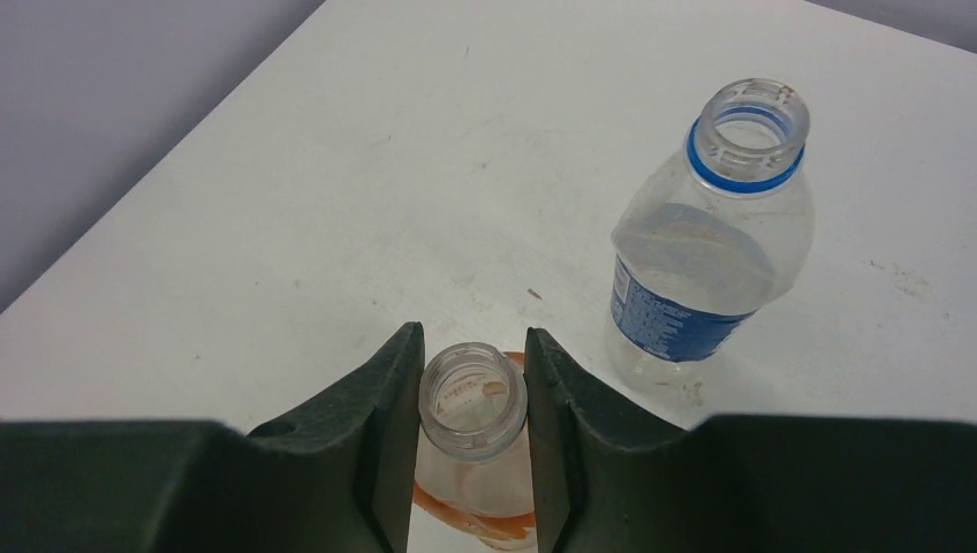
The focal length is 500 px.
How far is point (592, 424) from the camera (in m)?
0.08
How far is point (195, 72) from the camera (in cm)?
49.1
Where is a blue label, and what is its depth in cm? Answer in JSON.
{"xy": [680, 333], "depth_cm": 23.0}
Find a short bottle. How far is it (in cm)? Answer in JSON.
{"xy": [713, 233], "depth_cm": 16.3}
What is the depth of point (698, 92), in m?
0.41
